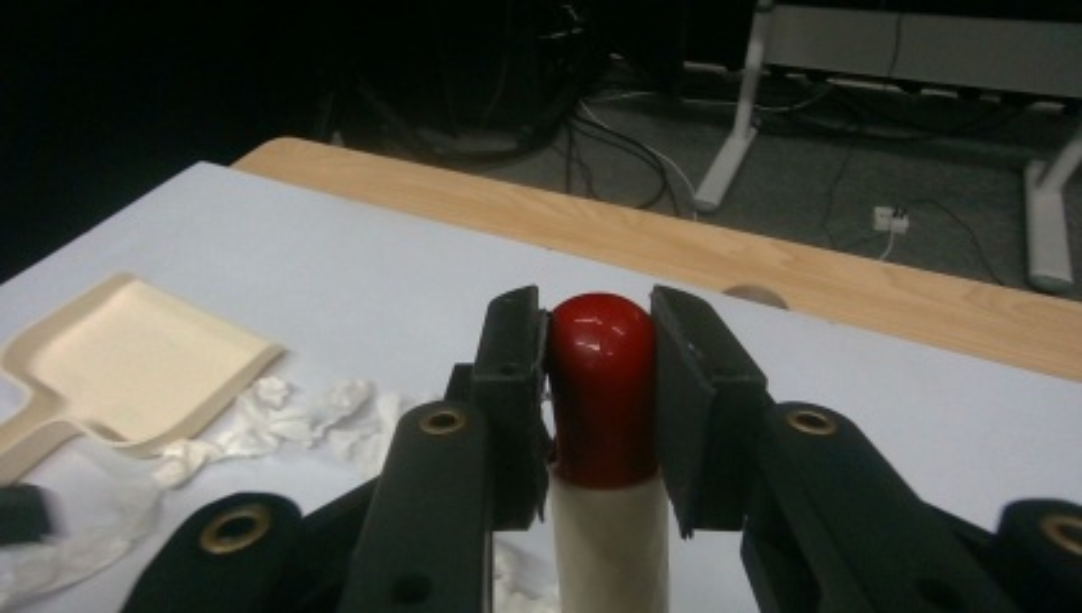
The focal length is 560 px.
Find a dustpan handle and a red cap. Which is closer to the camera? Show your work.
Dustpan handle: pixel (34, 432), depth: about 31.4 cm
Red cap: pixel (598, 353), depth: about 8.9 cm
Depths: 8.9 < 31.4
Closer: red cap
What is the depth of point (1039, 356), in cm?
34.5
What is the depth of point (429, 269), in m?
0.42
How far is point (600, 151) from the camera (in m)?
1.77
